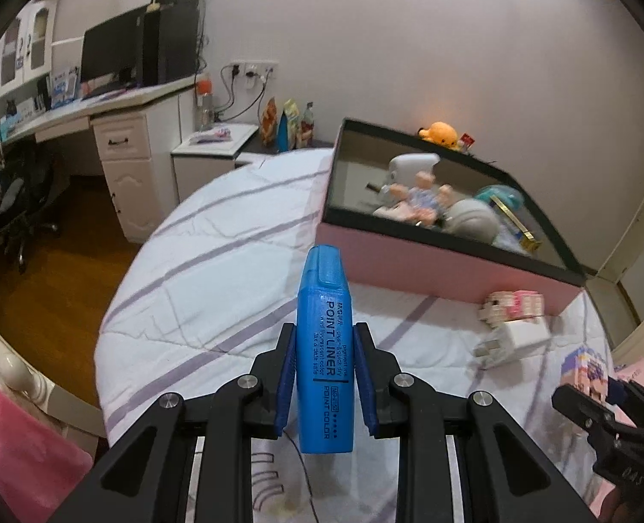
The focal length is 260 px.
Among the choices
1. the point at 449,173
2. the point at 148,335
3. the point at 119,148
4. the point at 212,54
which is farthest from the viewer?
the point at 212,54

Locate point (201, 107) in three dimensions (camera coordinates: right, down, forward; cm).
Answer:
(-56.4, -72.0, 98.6)

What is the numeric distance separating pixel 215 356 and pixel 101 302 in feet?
3.715

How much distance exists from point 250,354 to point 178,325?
4.8 cm

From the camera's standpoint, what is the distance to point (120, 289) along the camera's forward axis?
15.2 centimetres

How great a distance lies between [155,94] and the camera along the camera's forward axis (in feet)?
2.170

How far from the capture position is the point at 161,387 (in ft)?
0.362

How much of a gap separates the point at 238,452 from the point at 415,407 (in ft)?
0.156

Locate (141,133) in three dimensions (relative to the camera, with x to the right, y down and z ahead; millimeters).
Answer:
(-646, -461, 698)

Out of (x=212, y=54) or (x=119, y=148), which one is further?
(x=212, y=54)

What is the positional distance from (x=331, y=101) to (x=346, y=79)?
0.133 meters

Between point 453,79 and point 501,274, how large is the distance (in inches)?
50.56

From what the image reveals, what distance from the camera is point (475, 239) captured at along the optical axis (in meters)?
0.173

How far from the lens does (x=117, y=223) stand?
1.156 metres

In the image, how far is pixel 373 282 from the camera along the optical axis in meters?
0.189

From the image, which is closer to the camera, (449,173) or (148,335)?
(148,335)

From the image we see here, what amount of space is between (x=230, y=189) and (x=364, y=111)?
1.129 meters

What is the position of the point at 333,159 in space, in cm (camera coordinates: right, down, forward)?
(1.0, -8.5, 20.8)

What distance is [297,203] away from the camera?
0.819ft

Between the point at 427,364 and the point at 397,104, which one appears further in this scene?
the point at 397,104

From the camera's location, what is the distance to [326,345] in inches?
4.03

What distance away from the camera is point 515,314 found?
0.150m

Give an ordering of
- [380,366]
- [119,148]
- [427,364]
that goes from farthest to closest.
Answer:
[119,148]
[427,364]
[380,366]
